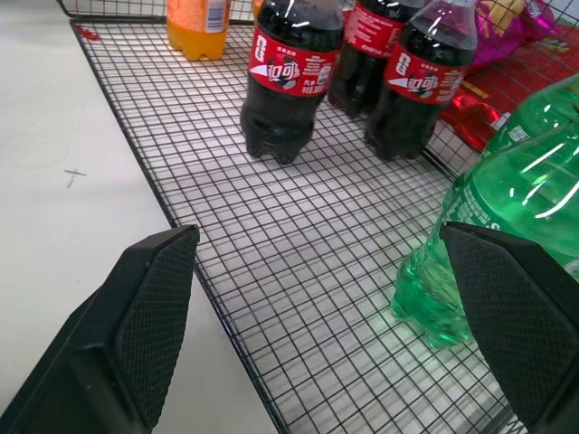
A string stretched from pixel [140, 23] to pixel [565, 214] would measure 18.5 in.
Measured from the camera, pixel [536, 114] is 8.8 in away.
Pixel [414, 35] appears at a camera distance of 10.3 in.
